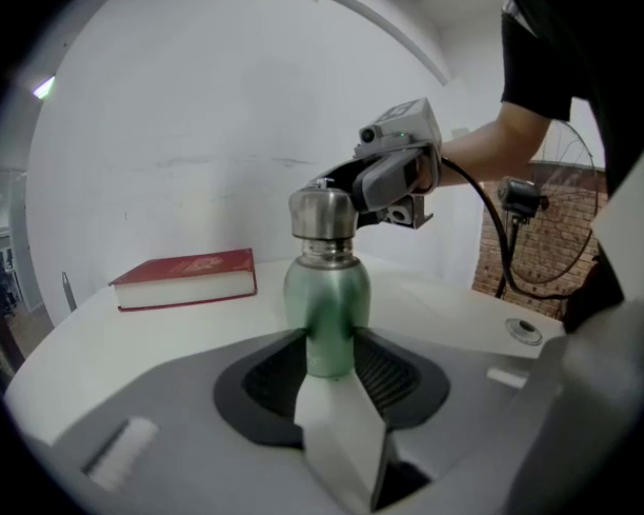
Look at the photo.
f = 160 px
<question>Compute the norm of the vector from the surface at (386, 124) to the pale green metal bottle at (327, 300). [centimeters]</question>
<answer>19.9 centimeters or so.</answer>
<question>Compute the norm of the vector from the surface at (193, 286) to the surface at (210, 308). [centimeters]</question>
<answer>4.6 centimeters or so.</answer>
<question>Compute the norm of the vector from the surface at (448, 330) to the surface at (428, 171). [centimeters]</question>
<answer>19.9 centimeters or so.</answer>
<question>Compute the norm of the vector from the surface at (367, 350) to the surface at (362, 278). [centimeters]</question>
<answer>5.1 centimeters or so.</answer>
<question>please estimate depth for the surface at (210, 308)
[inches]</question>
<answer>8.9 inches from the camera.</answer>
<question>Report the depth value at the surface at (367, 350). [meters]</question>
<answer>Maybe 0.097 meters.</answer>
